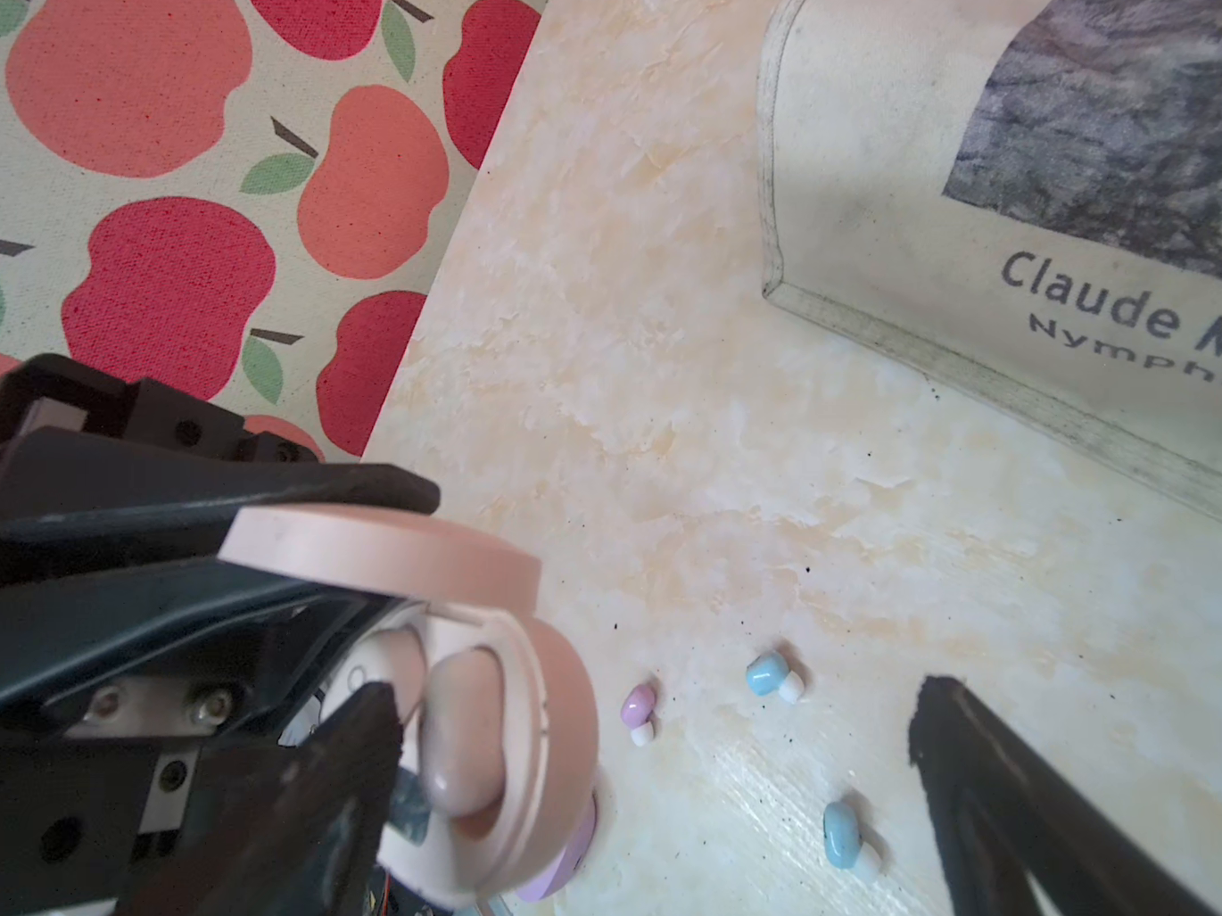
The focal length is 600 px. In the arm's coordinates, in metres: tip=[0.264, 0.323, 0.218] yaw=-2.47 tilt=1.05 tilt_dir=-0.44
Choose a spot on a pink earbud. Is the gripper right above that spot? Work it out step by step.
Pink earbud: pixel (459, 732)
Where the gripper would land: (968, 689)
Offset right in the picture ≈ -0.020 m
Offset up in the picture ≈ -0.002 m
Picture right, in the arm's axes = (cos(yaw), sin(yaw)) = (cos(-2.47), sin(-2.47)) = (-0.783, -0.622)
Picture up, in the arm's axes = (-sin(yaw), cos(yaw)) = (0.622, -0.783)
Move = offset right · picture right + offset up · picture up = -0.020 · (-0.783, -0.622) + (-0.002) · (0.622, -0.783) = (0.014, 0.014) m
New position = tip + move = (0.264, 0.323) + (0.014, 0.014) = (0.278, 0.337) m
Distance to move = √(0.014² + 0.014²) = 0.01980 m
Lined up (within 0.02 m)? 0.01980 < 0.02, so yes
